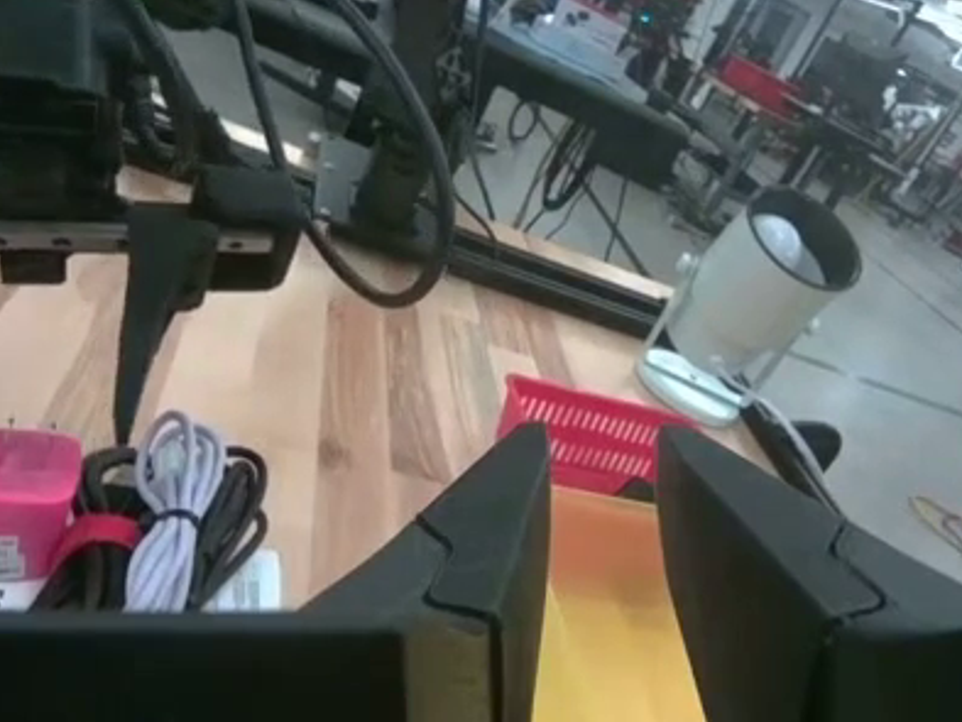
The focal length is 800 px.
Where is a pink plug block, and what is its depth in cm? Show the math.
Pixel: (18, 483)
Opposite edges: (1, 580), (26, 431)
Apparent size = √((26 − 1)² + (580 − 431)²) = 151 px
Physical size ≈ 5.0 cm
Distance from the camera = focal length × physical size ÷ apparent size = 800 × 5.0 ÷ 151 = 26.5 cm
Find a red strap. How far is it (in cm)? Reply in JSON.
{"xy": [99, 527], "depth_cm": 26.9}
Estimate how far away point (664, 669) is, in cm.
42.4
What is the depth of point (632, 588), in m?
0.457
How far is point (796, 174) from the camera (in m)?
4.908
